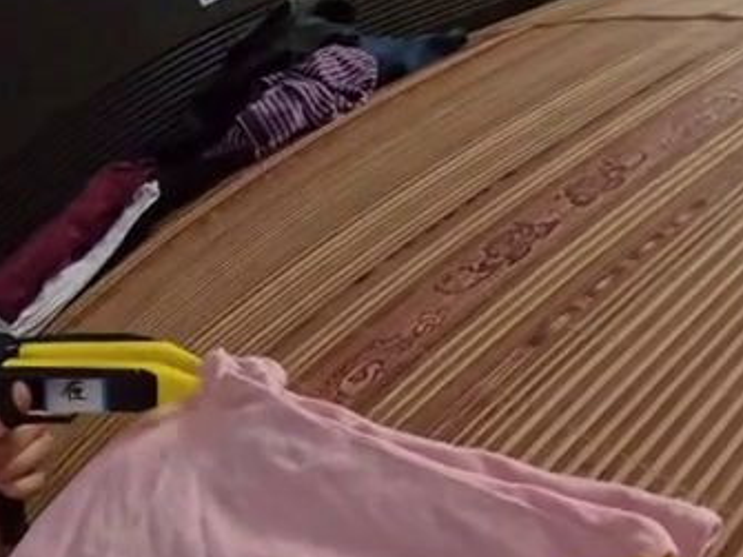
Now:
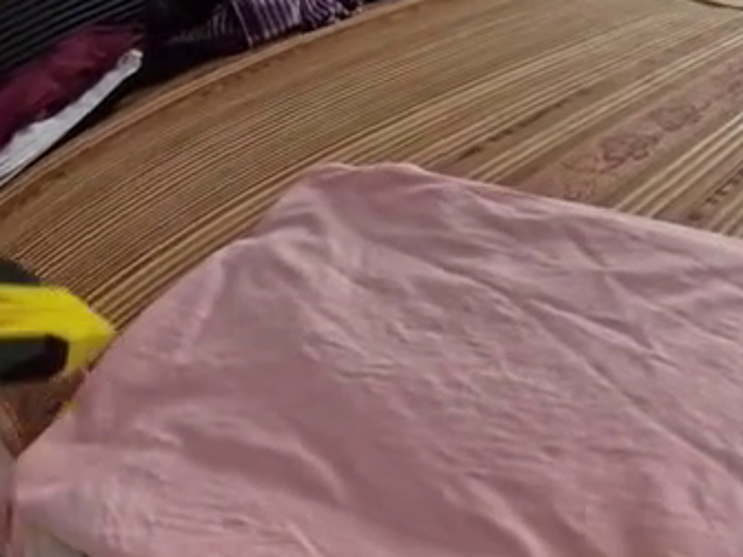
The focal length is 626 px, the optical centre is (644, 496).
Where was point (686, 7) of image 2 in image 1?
[695, 27]
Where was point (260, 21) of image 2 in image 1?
[266, 131]
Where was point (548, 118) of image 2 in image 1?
[457, 217]
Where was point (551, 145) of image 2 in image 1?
[440, 256]
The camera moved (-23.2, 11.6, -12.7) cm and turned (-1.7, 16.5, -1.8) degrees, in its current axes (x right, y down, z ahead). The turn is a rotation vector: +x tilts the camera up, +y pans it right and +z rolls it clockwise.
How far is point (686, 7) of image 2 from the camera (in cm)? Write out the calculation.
In image 1: (695, 27)
Lens distortion: too large to triangulate
Estimated depth ≈ 101.8 cm
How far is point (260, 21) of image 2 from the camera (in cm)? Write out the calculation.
In image 1: (266, 131)
Lens distortion: too large to triangulate
Estimated depth ≈ 80.8 cm
